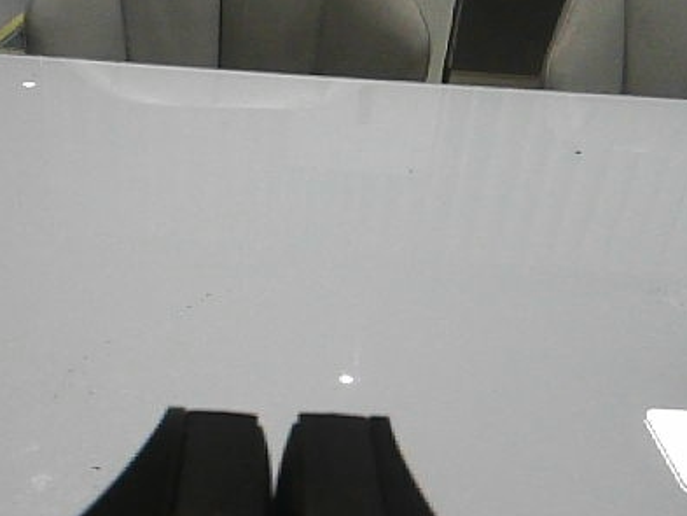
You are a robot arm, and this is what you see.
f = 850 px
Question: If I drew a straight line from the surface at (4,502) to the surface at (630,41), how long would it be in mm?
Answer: Roughly 927 millimetres.

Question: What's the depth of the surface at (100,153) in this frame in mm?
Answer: It's about 650 millimetres away.

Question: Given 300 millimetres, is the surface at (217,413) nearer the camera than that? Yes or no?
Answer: Yes

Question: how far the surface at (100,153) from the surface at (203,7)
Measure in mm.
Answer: It's about 502 millimetres.

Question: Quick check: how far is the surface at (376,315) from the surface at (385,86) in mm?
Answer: About 455 millimetres.

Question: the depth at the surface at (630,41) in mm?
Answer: Estimated at 1045 millimetres.

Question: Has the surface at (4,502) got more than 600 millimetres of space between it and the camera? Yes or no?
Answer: No

